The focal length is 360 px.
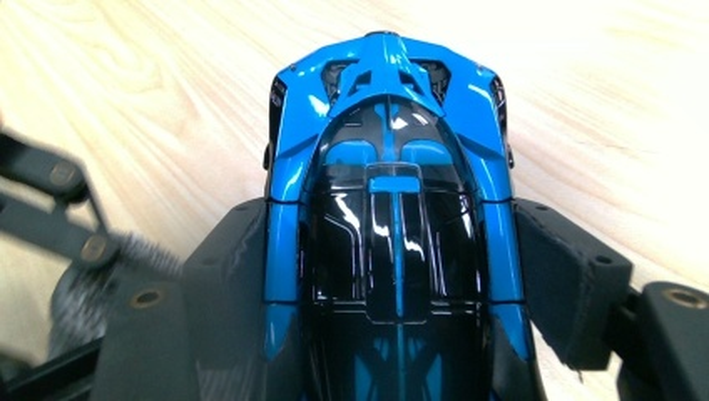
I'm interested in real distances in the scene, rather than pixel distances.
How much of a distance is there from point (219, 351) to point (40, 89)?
0.320 metres

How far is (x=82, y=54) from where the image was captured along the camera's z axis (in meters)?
0.288

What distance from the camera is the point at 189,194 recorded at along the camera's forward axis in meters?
0.210

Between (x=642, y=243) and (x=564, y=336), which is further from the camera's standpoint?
(x=642, y=243)

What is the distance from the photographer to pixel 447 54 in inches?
3.76

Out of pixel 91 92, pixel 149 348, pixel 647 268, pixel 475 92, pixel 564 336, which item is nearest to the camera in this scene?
pixel 149 348

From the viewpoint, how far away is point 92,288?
0.103m

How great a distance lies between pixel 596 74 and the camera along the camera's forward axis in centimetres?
22.0

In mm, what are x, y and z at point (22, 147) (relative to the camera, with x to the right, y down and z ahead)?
(-87, -14, 95)

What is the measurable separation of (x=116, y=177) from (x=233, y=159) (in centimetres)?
7.5

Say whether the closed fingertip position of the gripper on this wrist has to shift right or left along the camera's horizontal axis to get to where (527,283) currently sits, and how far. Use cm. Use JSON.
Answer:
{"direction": "right", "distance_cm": 3.0}

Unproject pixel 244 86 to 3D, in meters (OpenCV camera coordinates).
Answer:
(-0.075, -0.078, 0.249)

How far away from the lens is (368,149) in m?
0.085

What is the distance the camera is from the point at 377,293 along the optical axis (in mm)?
77

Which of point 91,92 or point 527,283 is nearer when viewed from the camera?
point 527,283

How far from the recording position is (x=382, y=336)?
76 mm

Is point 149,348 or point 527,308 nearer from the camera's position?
point 149,348

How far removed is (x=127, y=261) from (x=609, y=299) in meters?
0.121

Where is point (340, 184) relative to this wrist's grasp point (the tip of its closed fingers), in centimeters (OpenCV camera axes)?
(-1.2, -1.0, -3.0)

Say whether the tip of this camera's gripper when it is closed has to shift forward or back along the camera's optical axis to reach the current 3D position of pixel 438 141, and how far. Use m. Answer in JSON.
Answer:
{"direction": "back", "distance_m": 0.026}

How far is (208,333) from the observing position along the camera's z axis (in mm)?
60

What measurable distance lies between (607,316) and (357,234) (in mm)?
49

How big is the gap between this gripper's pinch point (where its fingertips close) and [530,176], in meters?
0.118

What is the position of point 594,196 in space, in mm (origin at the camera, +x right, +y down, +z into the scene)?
(121, -2, 182)

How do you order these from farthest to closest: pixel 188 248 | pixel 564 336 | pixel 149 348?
pixel 188 248 → pixel 564 336 → pixel 149 348

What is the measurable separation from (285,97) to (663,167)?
20.1 centimetres

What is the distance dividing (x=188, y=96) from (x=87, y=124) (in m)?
0.071
